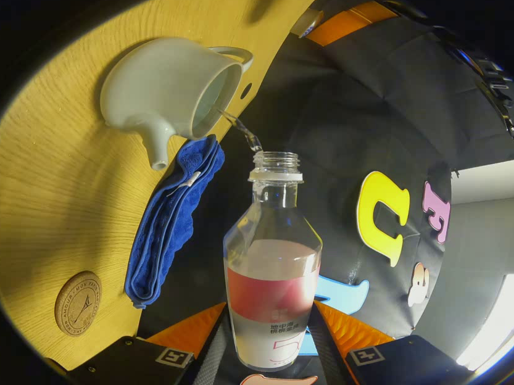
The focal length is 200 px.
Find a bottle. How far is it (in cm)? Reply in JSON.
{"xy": [271, 241], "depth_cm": 10.0}
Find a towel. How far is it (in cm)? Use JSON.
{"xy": [165, 232], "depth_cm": 26.7}
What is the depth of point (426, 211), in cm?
78.4
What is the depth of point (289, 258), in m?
0.10
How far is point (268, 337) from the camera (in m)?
0.11
